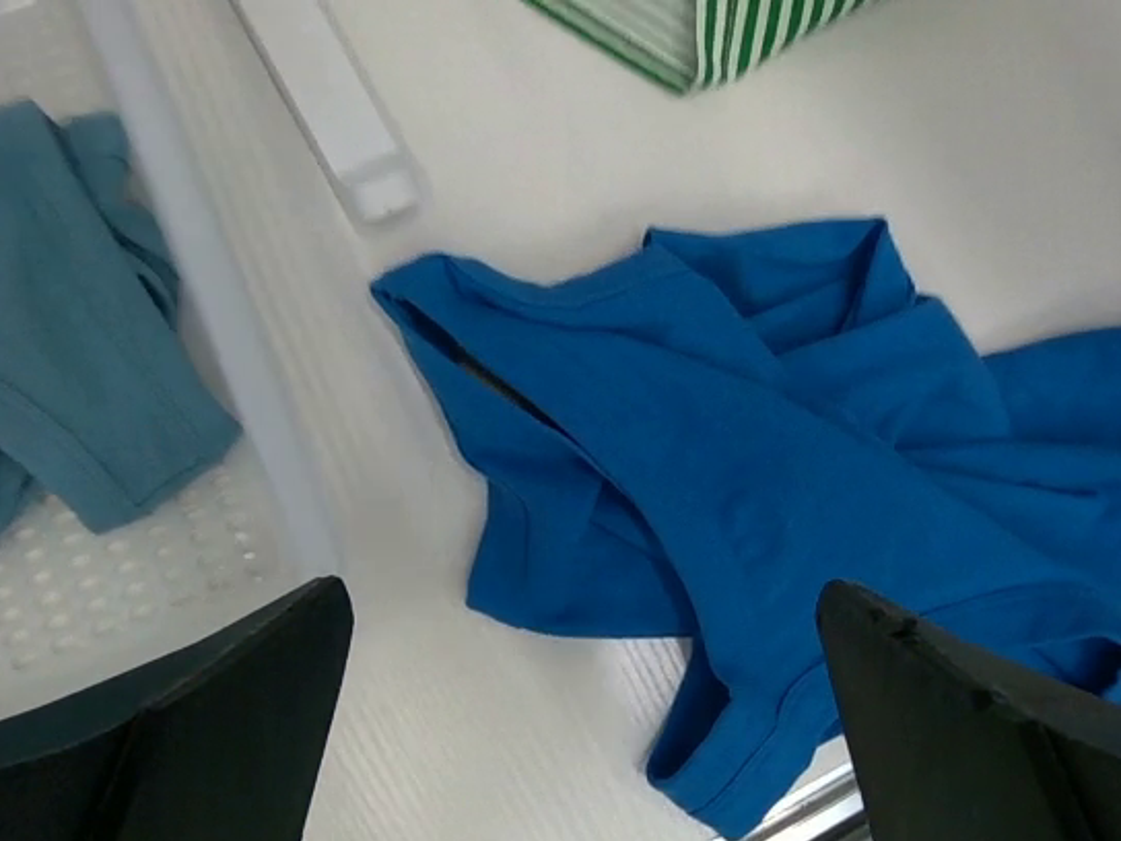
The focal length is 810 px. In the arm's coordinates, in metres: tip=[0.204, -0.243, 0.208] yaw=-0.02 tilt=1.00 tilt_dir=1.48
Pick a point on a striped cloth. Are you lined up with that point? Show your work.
Striped cloth: at (687, 42)
Spot straight below the gripper: (546, 608)
Gap right in the image ≈ 0.059 m
Gap up in the image ≈ 0.257 m
Image right, in the arm's axes = (cos(yaw), sin(yaw)) = (cos(-0.02), sin(-0.02)) = (1.000, -0.020)
Image up, in the arm's axes = (-sin(yaw), cos(yaw)) = (0.020, 1.000)
Move = gap right · image right + gap up · image up = 0.059 · (1.000, -0.020) + 0.257 · (0.020, 1.000) = (0.064, 0.256) m
New position = tip + move = (0.204, -0.243) + (0.064, 0.256) = (0.268, 0.013) m
Length of the move = √(0.064² + 0.256²) = 0.264 m
Lined up (within 0.02 m)? 0.264 ≥ 0.02, so no
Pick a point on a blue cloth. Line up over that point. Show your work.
Blue cloth: at (73, 392)
Spot straight below the gripper: (546, 608)
Gap right in the image ≈ -0.173 m
Gap up in the image ≈ 0.074 m
Image right, in the arm's axes = (cos(yaw), sin(yaw)) = (cos(-0.02), sin(-0.02)) = (1.000, -0.020)
Image up, in the arm's axes = (-sin(yaw), cos(yaw)) = (0.020, 1.000)
Move = gap right · image right + gap up · image up = -0.173 · (1.000, -0.020) + 0.074 · (0.020, 1.000) = (-0.172, 0.077) m
New position = tip + move = (0.204, -0.243) + (-0.172, 0.077) = (0.032, -0.166) m
Length of the move = √((-0.172)² + 0.077²) = 0.188 m
Lined up to begin with (within 0.02 m)? 0.188 ≥ 0.02, so no
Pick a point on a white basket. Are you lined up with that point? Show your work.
White basket: at (69, 607)
Spot straight below the gripper: (546, 608)
Gap right in the image ≈ -0.191 m
Gap up in the image ≈ -0.003 m
Image right, in the arm's axes = (cos(yaw), sin(yaw)) = (cos(-0.02), sin(-0.02)) = (1.000, -0.020)
Image up, in the arm's axes = (-sin(yaw), cos(yaw)) = (0.020, 1.000)
Move = gap right · image right + gap up · image up = -0.191 · (1.000, -0.020) + (-0.003) · (0.020, 1.000) = (-0.191, 0.001) m
New position = tip + move = (0.204, -0.243) + (-0.191, 0.001) = (0.013, -0.242) m
Length of the move = √((-0.191)² + 0.001²) = 0.191 m
Lined up (within 0.02 m)? 0.191 ≥ 0.02, so no
